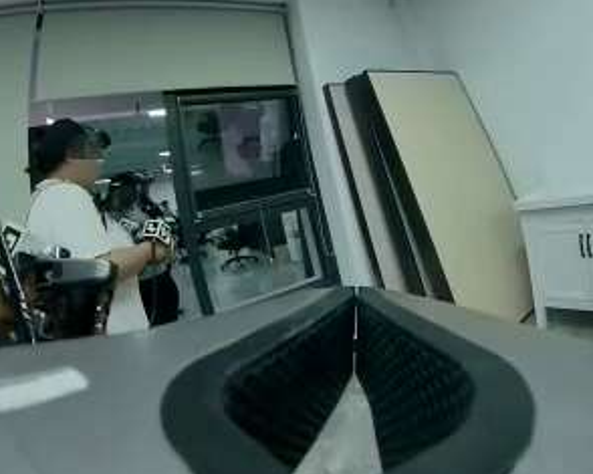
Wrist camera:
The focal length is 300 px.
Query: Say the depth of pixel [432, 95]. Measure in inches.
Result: 70 in
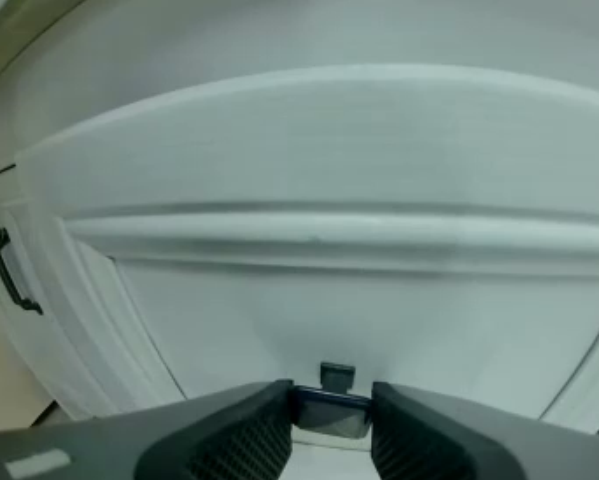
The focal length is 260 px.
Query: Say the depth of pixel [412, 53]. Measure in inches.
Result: 17 in
